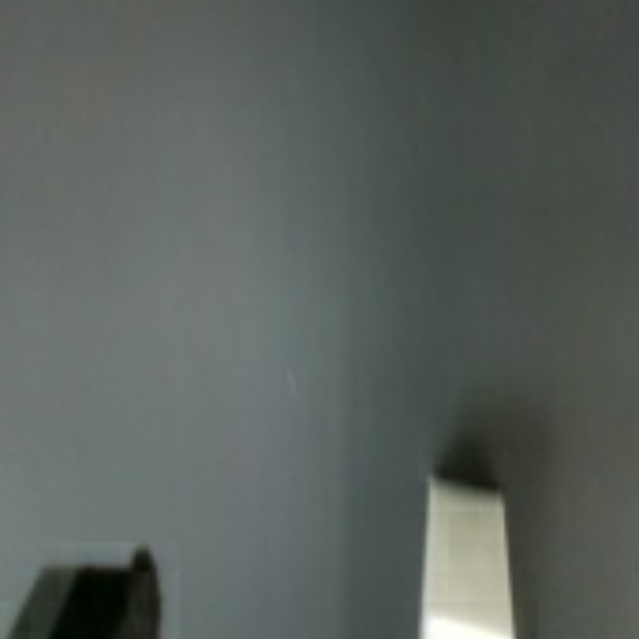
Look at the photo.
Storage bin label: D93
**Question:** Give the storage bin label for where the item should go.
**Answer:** D93

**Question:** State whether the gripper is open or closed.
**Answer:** It looks open, if the two parts at the bottom edge are its fingers.

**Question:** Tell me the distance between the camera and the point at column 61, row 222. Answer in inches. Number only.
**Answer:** 6.7

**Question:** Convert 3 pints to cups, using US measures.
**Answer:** 6 cups

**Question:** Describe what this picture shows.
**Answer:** A blurry, plain grey surface fills most of the view, with a pale, narrow bar at the lower right and a dark object at the lower left edge.

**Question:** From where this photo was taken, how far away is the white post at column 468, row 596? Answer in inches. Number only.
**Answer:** 6.0

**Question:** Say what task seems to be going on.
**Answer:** Unclear; no task is evident

